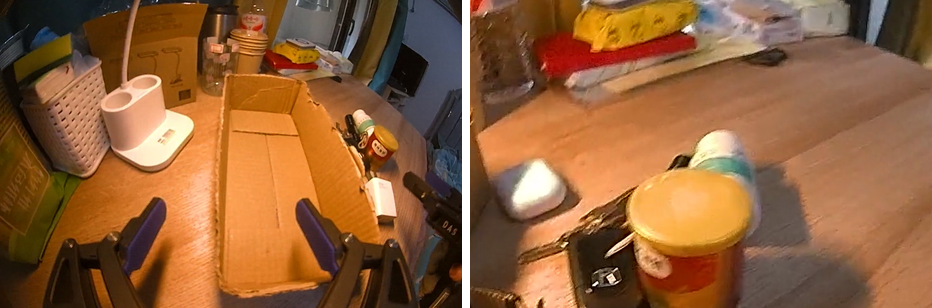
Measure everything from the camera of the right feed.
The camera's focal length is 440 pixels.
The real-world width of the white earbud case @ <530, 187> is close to 4.6cm.
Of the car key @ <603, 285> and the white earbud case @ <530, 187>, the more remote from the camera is the white earbud case.
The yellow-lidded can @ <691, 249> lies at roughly 17.9cm from the camera.
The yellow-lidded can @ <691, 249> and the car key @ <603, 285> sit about 6.4cm from each other.
